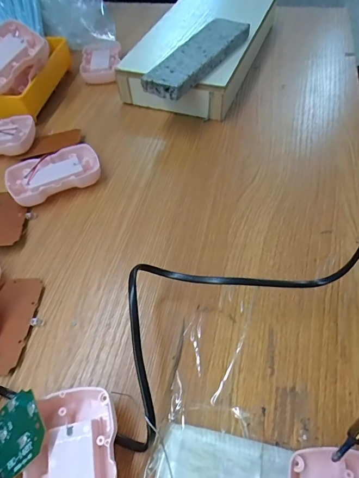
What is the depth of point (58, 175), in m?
0.32
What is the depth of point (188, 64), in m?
0.35
